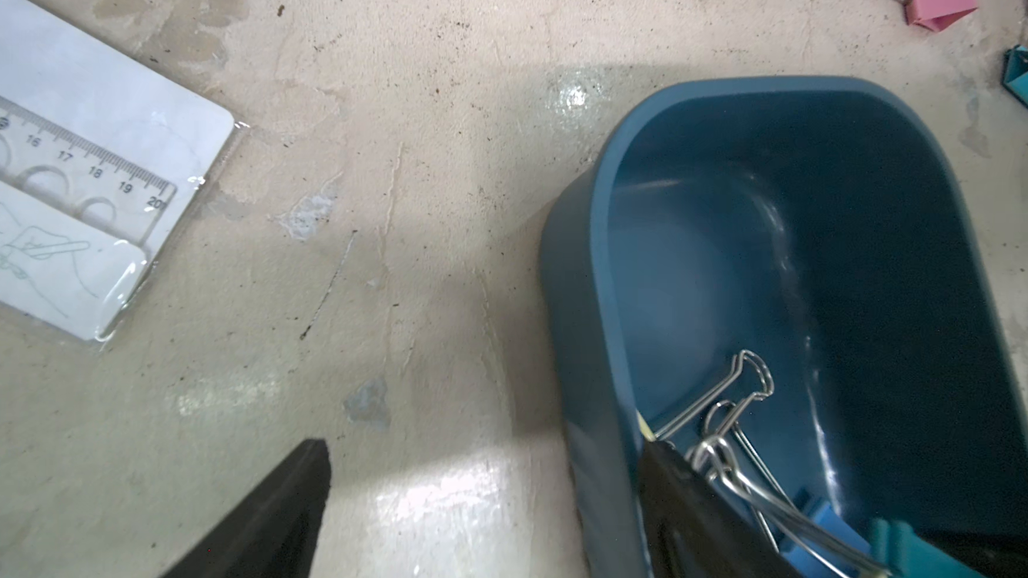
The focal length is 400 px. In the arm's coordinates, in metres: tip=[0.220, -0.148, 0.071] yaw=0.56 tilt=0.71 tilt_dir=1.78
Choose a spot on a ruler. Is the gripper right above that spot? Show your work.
Ruler: at (104, 191)
Spot straight below the gripper: (452, 410)
Offset right in the picture: about -0.112 m
Offset up in the picture: about 0.069 m
Picture right, in the arm's axes = (cos(yaw), sin(yaw)) = (cos(0.56), sin(0.56)) = (0.847, 0.531)
Picture up, in the arm's axes = (-sin(yaw), cos(yaw)) = (-0.531, 0.847)
Move = offset right * picture right + offset up * picture up = -0.112 * (0.847, 0.531) + 0.069 * (-0.531, 0.847) = (-0.132, -0.001) m
Target = tip + move = (0.220, -0.148) + (-0.132, -0.001) = (0.088, -0.149) m
Length of the move = sqrt((-0.132)^2 + (-0.001)^2) = 0.132 m
Lined up (within 0.02 m)? 0.132 >= 0.02, so no
